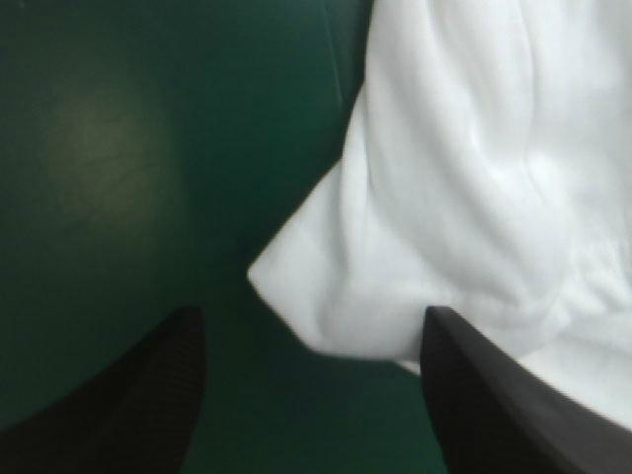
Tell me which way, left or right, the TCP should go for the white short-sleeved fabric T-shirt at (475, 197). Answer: Right
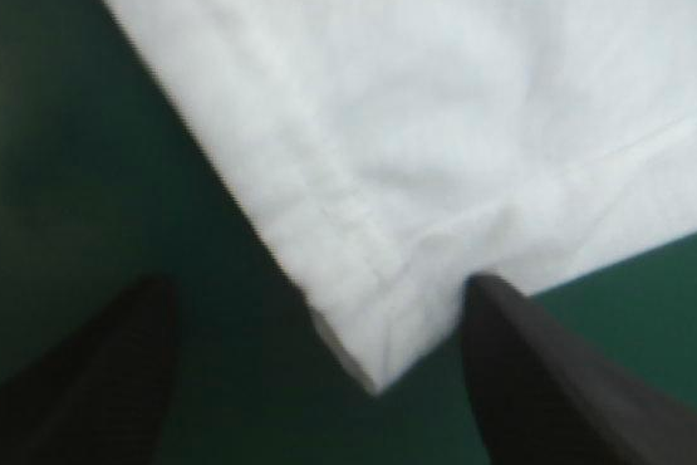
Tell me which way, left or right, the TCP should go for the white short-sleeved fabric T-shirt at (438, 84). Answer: Right
